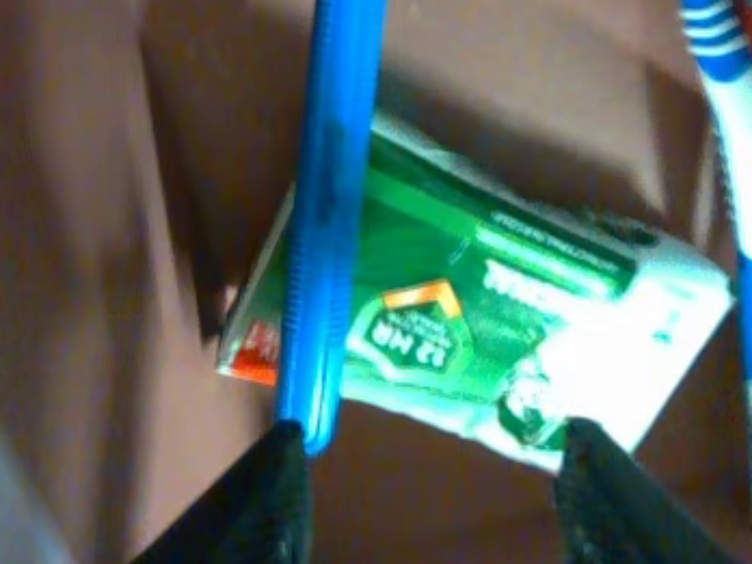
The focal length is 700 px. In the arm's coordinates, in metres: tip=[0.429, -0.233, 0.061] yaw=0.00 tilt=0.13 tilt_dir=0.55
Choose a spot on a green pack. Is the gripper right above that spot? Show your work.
Green pack: pixel (536, 314)
Where the gripper would land: (417, 329)
Offset right in the image ≈ 0.021 m
Offset up in the image ≈ 0.002 m
Image right, in the arm's axes = (cos(yaw), sin(yaw)) = (cos(0.00), sin(0.00)) = (1.000, 0.000)
Image up, in the arm's axes = (-sin(yaw), cos(yaw)) = (0.000, 1.000)
Move = offset right × image right + offset up × image up = 0.021 × (1.000, 0.000) + 0.002 × (0.000, 1.000) = (0.021, 0.002) m
New position = tip + move = (0.429, -0.233) + (0.021, 0.002) = (0.450, -0.231) m
Distance to move = √(0.021² + 0.002²) = 0.021 m
Lined up (within 0.02 m)? 0.021 ≥ 0.02, so no
